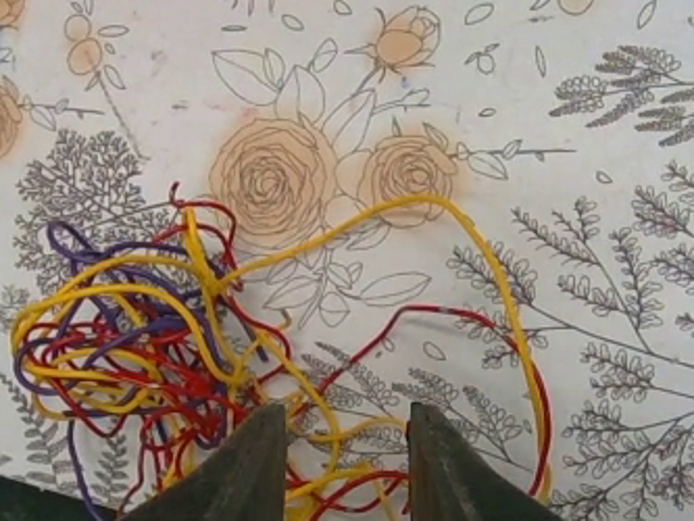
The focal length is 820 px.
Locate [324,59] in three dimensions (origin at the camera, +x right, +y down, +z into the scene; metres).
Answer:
(-0.007, -0.058, 0.242)

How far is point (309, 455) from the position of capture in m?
0.235

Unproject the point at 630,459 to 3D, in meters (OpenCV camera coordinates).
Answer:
(0.073, 0.051, 0.208)

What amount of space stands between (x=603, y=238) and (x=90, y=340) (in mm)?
142

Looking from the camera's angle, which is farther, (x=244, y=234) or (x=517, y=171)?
(x=244, y=234)

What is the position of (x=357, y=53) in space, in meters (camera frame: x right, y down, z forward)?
(0.003, -0.059, 0.239)

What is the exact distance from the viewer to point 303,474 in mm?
235

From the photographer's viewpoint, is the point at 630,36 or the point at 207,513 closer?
the point at 207,513

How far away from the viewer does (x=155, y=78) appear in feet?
0.848

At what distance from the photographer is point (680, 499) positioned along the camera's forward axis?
203 mm

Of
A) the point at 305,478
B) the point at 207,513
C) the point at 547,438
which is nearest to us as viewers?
the point at 207,513

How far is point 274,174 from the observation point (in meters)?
0.244

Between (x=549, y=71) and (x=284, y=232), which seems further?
(x=284, y=232)

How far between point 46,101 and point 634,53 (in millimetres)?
181

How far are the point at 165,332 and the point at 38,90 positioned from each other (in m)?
0.102

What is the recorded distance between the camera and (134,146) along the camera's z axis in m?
0.259

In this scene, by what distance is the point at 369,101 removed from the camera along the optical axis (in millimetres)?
236

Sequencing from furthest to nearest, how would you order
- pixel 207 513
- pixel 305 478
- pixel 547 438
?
pixel 305 478
pixel 547 438
pixel 207 513

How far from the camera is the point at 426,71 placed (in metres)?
0.232

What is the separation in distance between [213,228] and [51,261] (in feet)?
0.198

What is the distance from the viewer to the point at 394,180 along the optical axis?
232 mm

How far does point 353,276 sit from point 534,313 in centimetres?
5.2
